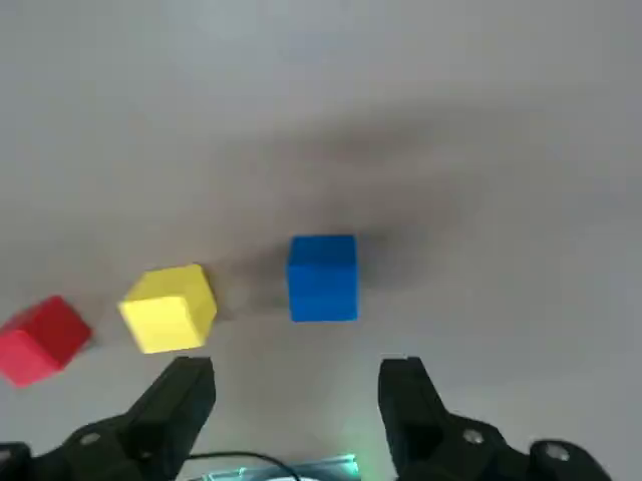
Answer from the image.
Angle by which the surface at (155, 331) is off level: 1°
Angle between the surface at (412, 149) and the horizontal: 0°
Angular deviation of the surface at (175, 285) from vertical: 1°
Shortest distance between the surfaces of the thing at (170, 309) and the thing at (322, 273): 7 cm
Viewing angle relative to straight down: 26°
